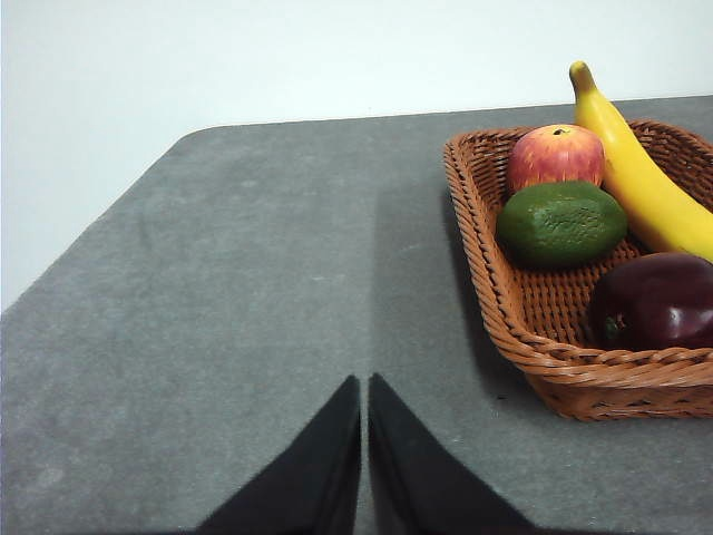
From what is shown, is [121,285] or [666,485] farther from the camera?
[121,285]

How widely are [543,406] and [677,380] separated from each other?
0.077 metres

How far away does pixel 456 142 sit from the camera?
42.3 centimetres

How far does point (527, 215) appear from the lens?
1.050 feet

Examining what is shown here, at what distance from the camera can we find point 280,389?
283 millimetres

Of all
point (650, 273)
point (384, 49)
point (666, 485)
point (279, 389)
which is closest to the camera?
point (666, 485)

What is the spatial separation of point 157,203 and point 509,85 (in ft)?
1.573

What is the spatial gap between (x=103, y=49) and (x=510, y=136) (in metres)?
0.555

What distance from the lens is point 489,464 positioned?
23.4 centimetres

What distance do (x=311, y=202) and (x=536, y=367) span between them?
0.323 m

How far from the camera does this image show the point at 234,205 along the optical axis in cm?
49.4

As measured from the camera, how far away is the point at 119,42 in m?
0.666

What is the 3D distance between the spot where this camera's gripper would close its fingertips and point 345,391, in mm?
12

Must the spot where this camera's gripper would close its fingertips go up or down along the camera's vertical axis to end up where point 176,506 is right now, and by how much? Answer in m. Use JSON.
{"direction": "down", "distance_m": 0.077}

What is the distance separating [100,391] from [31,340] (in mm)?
85

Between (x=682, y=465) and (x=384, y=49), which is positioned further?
(x=384, y=49)

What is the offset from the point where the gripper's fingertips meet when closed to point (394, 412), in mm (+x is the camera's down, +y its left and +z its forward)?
(-1, -5, -23)

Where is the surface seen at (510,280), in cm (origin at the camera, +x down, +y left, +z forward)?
(0.8, -9.4, 32.7)

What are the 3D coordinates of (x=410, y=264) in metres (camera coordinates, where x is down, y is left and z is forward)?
(-0.003, -0.034, 0.381)

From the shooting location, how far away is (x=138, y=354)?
316 millimetres

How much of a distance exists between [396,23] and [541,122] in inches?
8.83

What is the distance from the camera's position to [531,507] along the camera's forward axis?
0.707ft

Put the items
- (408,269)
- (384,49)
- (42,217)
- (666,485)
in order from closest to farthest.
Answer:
(666,485) < (408,269) < (384,49) < (42,217)

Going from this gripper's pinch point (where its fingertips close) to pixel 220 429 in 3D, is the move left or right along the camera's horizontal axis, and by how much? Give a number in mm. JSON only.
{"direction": "left", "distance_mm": 76}

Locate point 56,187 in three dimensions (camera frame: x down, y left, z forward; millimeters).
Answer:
(-121, 463, 764)

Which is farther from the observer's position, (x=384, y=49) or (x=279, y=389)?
(x=384, y=49)

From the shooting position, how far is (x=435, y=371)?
28.6 centimetres
